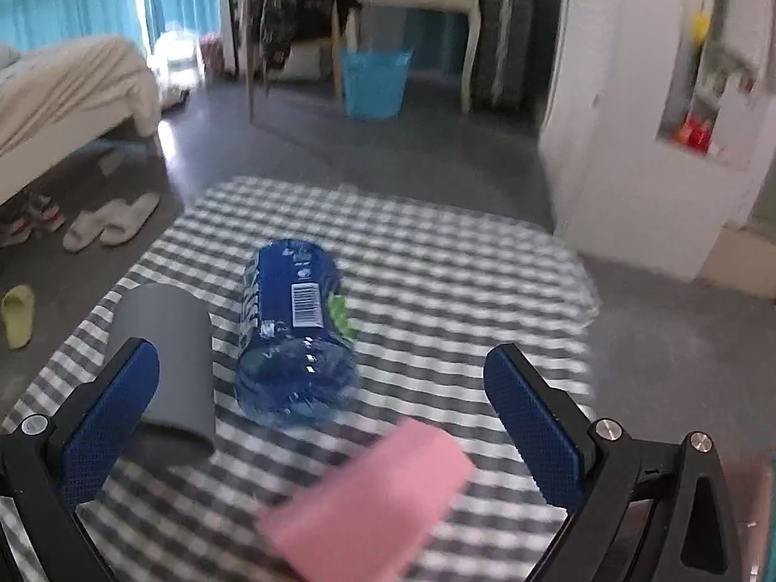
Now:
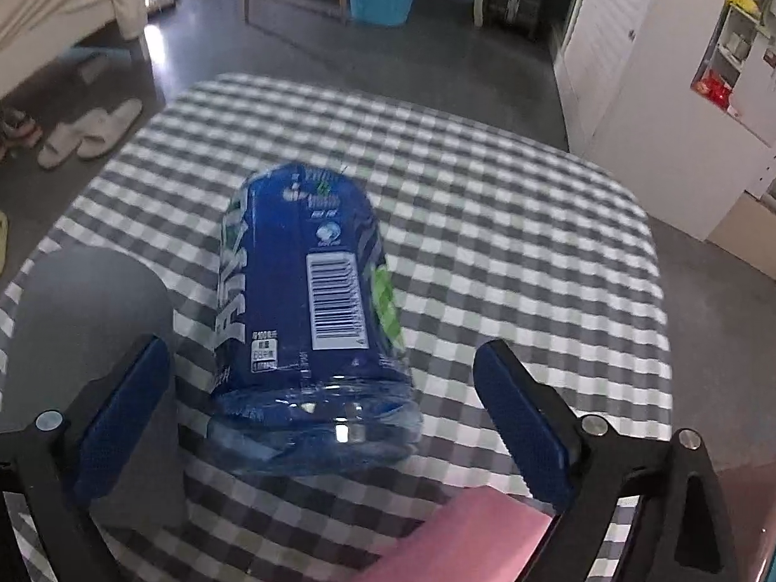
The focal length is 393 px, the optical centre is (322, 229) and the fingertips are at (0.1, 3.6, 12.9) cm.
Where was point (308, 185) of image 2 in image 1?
[293, 248]
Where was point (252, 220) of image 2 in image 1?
[261, 268]
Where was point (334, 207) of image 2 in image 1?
[308, 260]
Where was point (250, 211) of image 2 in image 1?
[260, 263]
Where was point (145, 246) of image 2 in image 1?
[188, 294]
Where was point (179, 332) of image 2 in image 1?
[214, 349]
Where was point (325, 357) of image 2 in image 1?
[299, 330]
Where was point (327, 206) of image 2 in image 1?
[304, 259]
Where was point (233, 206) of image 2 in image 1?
[249, 266]
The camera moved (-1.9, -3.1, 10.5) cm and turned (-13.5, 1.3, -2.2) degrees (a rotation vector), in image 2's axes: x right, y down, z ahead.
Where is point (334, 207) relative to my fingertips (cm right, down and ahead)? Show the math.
Match in image 1: (308, 260)
Lens distortion: small
Without the rotation = (308, 260) rotated by (13.5, -1.3, 2.2) degrees = (299, 166)
Parallax in y = 166 - 207 = -41 px
Pixels from centre = 166 - 229 = -63 px
Depth = (focal length * move down - pixels from centre * move ahead) / parallax = (393 * (-3.1) - (-63) * 10.5) / (-41) = (-1218.3 - (-661.5)) / (-41) = -556.8 / (-41) = 13.6 cm
Right of the camera = (x - centre x) * depth / focal length = (334 - 322) * 13.6 / 393 = 0.4 cm
Down from the camera = (y - centre y) * depth / focal length = (207 - 229) * 13.6 / 393 = -0.8 cm
Offset = (right, down, depth) - fingertips = (0.4, -0.8, 13.6) - (0.1, 3.6, 12.9) = (0.3, -4.4, 0.7) cm
Between the fingers? no
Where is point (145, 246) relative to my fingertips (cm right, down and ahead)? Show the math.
Match in image 1: (188, 294)
Lens distortion: too large to triangulate
Depth by eye ≈ 20.8 cm
Right of the camera ≈ -10.1 cm
Down from the camera ≈ 1.0 cm
Offset = (right, down, depth) - fingertips = (-10.1, 1.0, 20.8) - (0.1, 3.6, 12.9) = (-10.2, -2.6, 7.9) cm
Between the fingers? no
